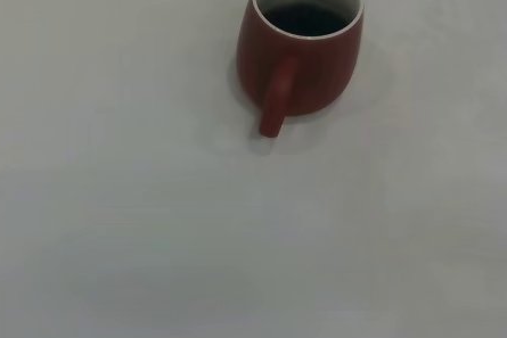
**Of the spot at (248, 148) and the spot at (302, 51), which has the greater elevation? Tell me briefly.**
The spot at (302, 51) is higher.

